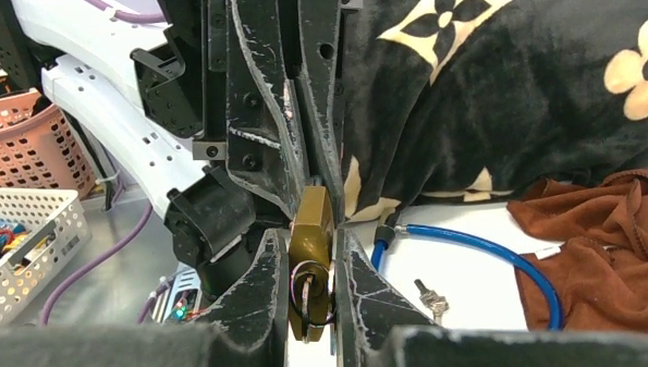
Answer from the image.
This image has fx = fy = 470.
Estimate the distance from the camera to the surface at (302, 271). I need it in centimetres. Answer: Around 11.1 cm.
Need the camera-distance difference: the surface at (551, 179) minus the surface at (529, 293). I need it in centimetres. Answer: The gap is 9.6 cm.
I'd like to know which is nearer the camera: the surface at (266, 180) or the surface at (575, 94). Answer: The surface at (266, 180), it seems.
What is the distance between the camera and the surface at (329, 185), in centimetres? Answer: Approximately 17.7 cm.
